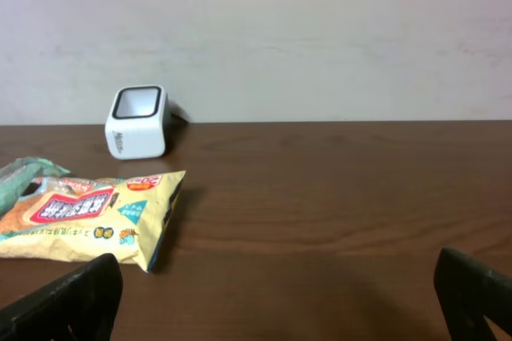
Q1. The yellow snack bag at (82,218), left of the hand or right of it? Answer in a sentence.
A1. To line up with the yellow snack bag at (82,218), the gripper must shift left.

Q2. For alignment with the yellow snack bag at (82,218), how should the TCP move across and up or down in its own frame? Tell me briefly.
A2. You'd move 196 millimeters left and 104 millimeters down.

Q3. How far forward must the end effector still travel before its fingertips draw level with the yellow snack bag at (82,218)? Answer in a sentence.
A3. The axial distance from the jaws to the yellow snack bag at (82,218) is 190 millimeters.

